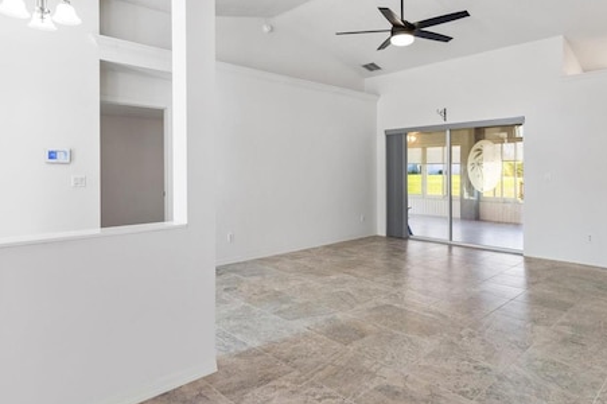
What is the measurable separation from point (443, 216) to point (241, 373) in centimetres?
575

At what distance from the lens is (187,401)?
248 cm

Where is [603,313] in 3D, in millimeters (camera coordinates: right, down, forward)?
(3002, 1100, 3743)

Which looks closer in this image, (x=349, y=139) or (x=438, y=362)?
(x=438, y=362)

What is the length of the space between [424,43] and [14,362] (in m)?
6.77

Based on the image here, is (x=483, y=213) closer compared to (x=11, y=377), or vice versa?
(x=11, y=377)

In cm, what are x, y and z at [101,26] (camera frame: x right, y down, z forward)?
(-259, -228, 490)

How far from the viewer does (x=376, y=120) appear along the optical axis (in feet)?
26.8

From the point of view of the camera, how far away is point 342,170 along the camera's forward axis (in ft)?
24.9

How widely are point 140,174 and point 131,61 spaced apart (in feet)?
11.3

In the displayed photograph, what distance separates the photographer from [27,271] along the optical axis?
2051 mm

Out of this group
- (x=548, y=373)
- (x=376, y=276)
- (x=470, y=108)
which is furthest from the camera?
(x=470, y=108)

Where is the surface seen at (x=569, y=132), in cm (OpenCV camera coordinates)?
(405, -106, 553)

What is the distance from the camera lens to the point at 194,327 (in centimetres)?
272

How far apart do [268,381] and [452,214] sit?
553 centimetres

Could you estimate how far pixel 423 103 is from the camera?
728 cm

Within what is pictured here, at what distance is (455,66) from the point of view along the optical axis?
673 cm

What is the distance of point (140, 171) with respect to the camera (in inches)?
306

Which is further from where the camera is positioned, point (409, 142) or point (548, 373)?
point (409, 142)

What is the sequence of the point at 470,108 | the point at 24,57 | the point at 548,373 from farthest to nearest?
the point at 470,108
the point at 24,57
the point at 548,373

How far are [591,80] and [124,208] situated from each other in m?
8.25

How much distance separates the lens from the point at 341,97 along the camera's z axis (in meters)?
7.48

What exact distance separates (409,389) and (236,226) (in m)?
4.03
